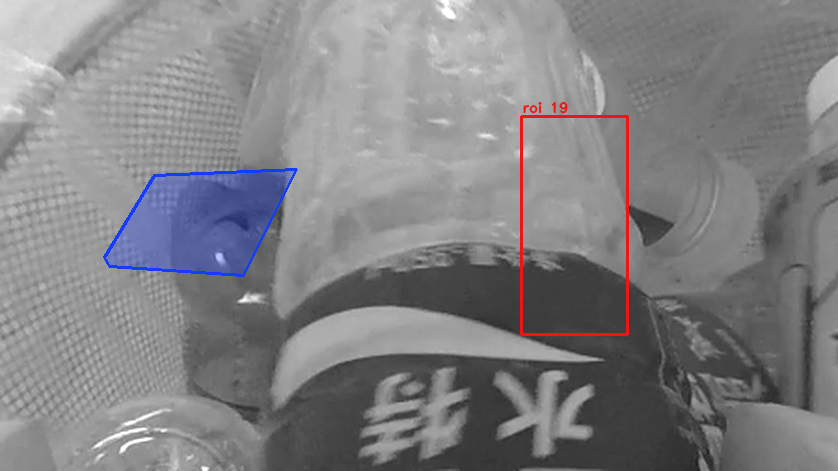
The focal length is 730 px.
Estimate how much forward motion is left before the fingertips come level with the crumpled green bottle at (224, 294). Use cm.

12 centimetres

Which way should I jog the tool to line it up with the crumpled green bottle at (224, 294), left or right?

left

